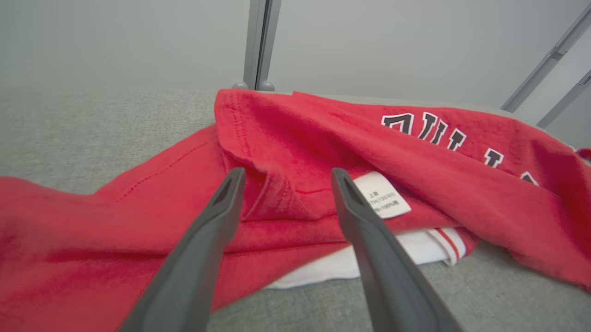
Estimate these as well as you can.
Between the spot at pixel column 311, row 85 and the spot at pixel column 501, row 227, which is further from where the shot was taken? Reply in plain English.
When the spot at pixel column 501, row 227 and the spot at pixel column 311, row 85 are compared by camera distance, the farther is the spot at pixel column 311, row 85.
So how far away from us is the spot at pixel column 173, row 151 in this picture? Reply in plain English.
Seen from the camera, the spot at pixel column 173, row 151 lies at a depth of 0.149 m.
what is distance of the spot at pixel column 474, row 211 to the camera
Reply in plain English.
The depth of the spot at pixel column 474, row 211 is 0.127 m.
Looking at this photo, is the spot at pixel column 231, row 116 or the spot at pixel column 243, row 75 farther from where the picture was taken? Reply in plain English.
Between the spot at pixel column 231, row 116 and the spot at pixel column 243, row 75, the one lying at greater depth is the spot at pixel column 243, row 75.
